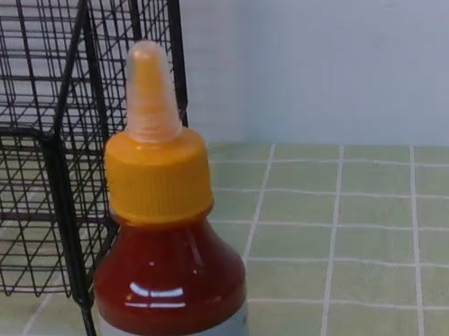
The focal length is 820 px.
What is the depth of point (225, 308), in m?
0.278
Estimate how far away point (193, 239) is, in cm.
26.8
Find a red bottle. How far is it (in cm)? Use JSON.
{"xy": [170, 271], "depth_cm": 26.5}
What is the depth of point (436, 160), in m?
0.580
